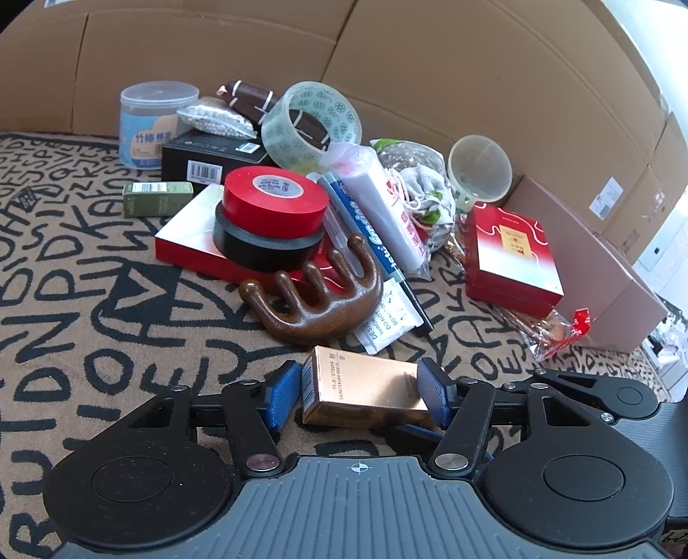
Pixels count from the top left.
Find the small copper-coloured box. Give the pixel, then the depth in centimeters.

<366, 387>, 13.7cm

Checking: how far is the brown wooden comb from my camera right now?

20.1cm

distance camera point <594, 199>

51.4cm

